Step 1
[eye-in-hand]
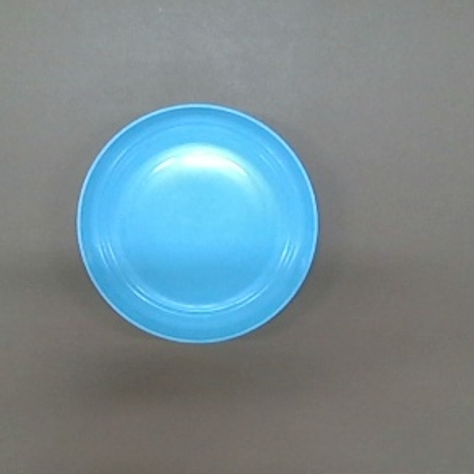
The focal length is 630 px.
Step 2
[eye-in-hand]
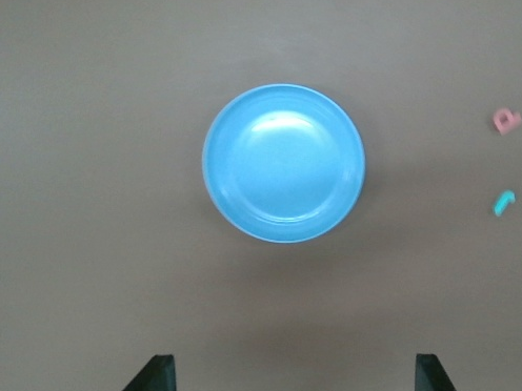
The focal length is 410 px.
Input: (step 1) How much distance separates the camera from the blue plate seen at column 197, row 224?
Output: I'd say 53.9 centimetres.
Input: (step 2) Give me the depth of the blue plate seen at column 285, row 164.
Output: It's about 52.4 centimetres away.
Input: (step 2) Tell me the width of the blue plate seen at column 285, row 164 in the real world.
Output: It's about 20.1 centimetres across.
